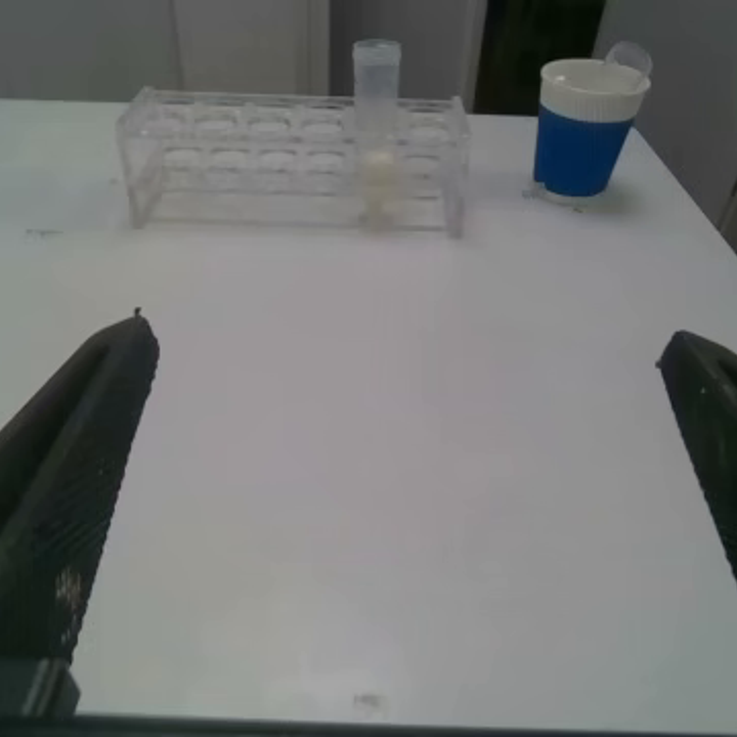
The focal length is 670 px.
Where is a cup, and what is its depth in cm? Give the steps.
Location: (592, 89)
Edge pixels: (586, 197), (597, 60)
Size in pixels = sqrt((597 - 586)^2 + (197 - 60)^2) = 137 px
Real size: about 10.3 cm
Distance from the camera = focal length * real size / size in pixels = 670 * 10.3 / 137 = 50.4 cm
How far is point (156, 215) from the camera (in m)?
0.490
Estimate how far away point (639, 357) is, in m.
0.381
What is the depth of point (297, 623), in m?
0.258
